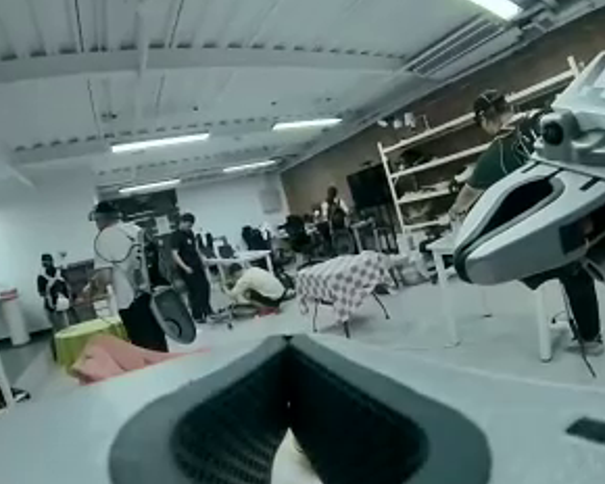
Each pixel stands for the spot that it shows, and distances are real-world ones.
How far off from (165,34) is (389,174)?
12.539 feet

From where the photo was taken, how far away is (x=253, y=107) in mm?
4154

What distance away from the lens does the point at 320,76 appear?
3.628m

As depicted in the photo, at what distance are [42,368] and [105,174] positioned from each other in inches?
124.13

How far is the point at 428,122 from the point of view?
14.933 feet

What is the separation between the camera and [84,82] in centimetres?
225.3

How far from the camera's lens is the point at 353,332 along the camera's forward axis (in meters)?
3.127

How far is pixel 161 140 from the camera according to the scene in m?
3.383

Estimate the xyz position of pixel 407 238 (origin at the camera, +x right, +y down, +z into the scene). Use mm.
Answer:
(1687, -22, 4989)

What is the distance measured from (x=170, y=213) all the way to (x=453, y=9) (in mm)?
5218

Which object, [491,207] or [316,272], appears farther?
[316,272]

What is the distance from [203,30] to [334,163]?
354.4 cm

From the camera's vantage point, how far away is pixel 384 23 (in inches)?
106.20

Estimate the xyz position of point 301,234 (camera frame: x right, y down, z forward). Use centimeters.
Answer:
(-1.7, -12.7, 570.2)

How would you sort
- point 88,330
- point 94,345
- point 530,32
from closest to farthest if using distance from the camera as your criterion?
point 94,345 < point 88,330 < point 530,32

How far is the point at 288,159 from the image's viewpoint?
5.545 m

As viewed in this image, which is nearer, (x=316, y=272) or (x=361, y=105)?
(x=316, y=272)

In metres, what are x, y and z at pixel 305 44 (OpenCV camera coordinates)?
(0.058, -2.009, 2.817)

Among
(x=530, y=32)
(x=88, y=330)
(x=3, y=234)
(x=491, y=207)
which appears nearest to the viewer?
(x=491, y=207)

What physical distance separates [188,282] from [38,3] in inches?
146.73

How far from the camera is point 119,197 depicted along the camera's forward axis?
16.088ft

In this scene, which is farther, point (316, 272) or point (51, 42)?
point (316, 272)

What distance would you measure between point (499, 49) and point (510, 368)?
12.289ft
